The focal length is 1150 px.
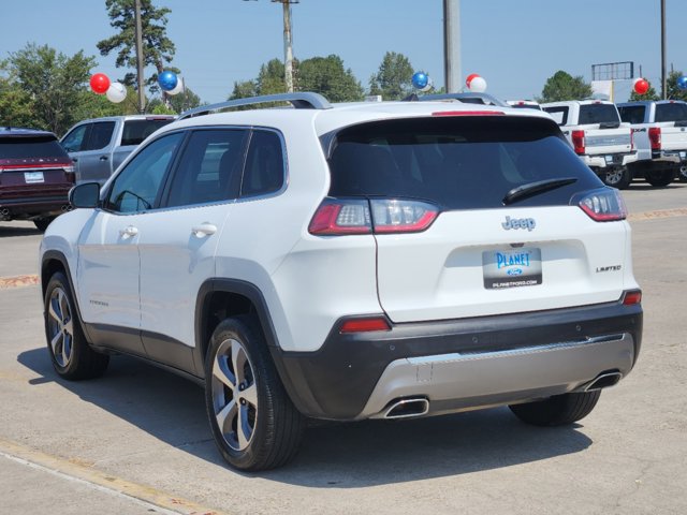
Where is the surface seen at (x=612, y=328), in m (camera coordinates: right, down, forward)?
(1.25, 0.33, 5.34)

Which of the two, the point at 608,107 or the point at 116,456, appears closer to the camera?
the point at 116,456

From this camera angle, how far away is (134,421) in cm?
664

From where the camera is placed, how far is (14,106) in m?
55.5

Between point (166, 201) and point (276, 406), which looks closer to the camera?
point (276, 406)

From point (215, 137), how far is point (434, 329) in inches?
73.4

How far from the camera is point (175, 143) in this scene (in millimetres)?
6516

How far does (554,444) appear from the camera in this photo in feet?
19.3

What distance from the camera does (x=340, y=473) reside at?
5.43 metres

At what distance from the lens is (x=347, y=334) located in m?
4.85

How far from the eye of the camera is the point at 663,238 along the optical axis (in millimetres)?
15805

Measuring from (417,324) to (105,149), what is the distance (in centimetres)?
1856

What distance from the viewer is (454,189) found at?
203 inches

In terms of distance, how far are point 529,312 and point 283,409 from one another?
1192 mm

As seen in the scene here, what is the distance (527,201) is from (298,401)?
54.6 inches

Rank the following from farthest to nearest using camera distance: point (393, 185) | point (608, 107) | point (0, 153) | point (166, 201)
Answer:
point (608, 107) → point (0, 153) → point (166, 201) → point (393, 185)

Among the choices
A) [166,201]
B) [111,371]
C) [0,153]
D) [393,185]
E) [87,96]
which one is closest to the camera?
[393,185]

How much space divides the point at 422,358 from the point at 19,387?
3707 mm

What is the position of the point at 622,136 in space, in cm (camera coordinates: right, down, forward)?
(626, -272, 2584)

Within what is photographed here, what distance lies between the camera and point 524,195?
5270 mm

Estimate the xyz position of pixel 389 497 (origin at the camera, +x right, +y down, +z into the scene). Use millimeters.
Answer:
(200, 1050, 5027)

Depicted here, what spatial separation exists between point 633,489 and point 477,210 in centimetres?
141

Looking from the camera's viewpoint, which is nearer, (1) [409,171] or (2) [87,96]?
(1) [409,171]
